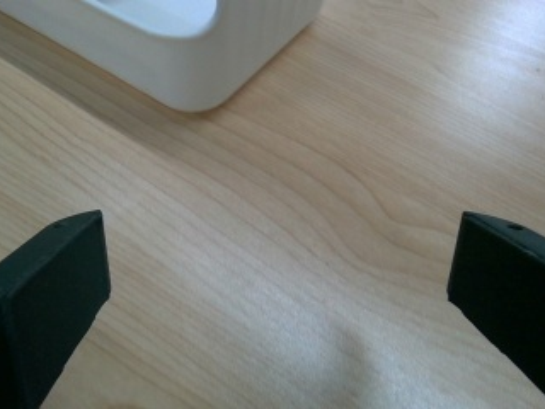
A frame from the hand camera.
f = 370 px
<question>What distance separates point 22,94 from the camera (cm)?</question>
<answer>Approx. 18.2 centimeters.</answer>
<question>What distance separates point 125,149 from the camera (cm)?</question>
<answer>Approx. 16.9 centimeters.</answer>
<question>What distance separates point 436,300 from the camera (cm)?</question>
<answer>Approx. 14.5 centimeters.</answer>
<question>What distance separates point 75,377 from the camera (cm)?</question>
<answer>Approx. 11.7 centimeters.</answer>
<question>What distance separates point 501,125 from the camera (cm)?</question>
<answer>Approx. 19.9 centimeters.</answer>
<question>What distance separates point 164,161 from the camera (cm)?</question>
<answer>Approx. 16.7 centimeters.</answer>
